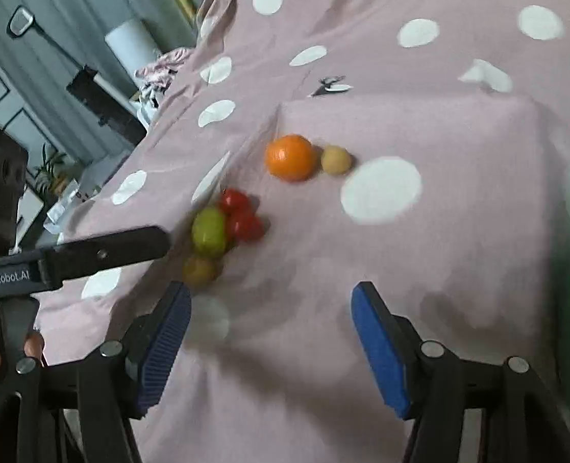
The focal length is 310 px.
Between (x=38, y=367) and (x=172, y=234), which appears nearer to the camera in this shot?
(x=38, y=367)

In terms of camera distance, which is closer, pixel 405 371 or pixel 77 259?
pixel 405 371

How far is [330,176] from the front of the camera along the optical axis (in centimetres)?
28.6

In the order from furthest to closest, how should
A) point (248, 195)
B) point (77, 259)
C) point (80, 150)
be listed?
point (80, 150) → point (248, 195) → point (77, 259)

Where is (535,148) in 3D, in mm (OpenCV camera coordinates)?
(179, -54, 164)

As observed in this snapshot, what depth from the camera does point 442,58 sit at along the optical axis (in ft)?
1.059

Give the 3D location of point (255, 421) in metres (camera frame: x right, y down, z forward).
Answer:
(-0.015, 0.103, 0.146)

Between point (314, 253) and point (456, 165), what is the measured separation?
0.136 meters

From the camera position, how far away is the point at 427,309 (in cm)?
17.0

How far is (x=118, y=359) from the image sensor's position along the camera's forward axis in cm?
7.0

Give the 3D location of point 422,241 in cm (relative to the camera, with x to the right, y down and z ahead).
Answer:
(9.5, 0.8, 20.2)

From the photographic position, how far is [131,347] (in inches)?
2.99

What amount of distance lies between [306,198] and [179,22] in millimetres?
1195

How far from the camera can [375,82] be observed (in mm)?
353

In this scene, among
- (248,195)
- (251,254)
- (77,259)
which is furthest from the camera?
(248,195)

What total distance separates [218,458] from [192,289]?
0.498ft

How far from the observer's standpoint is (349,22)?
460mm

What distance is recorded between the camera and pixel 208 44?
22.59 inches

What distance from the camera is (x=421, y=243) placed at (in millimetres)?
202

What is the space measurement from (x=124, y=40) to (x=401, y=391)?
1306 millimetres

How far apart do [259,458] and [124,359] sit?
0.115 m

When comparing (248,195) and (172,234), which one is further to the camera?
(248,195)

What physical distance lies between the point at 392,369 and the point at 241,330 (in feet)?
0.533
